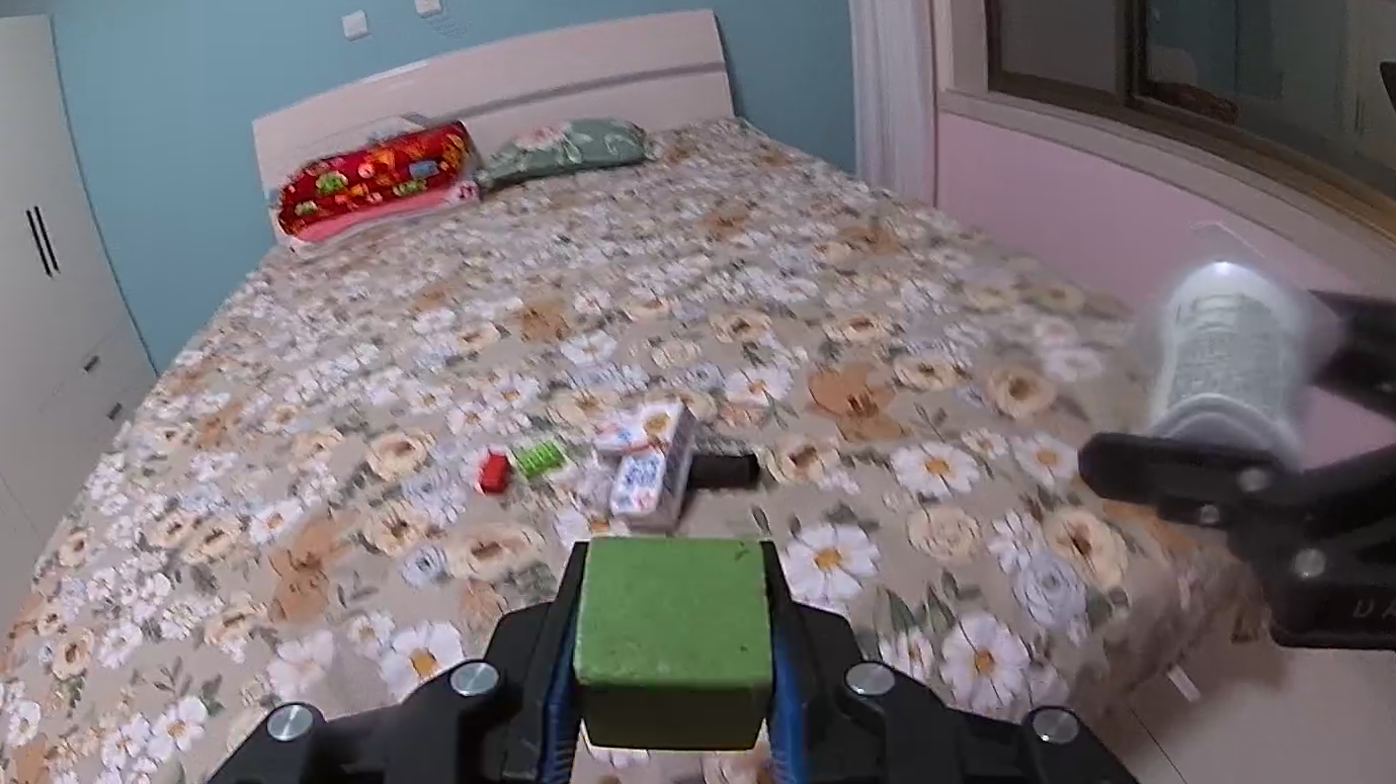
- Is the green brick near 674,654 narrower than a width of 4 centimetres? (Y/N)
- Y
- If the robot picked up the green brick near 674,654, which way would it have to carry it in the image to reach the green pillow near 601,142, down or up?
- up
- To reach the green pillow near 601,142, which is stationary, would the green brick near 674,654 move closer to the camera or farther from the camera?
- farther
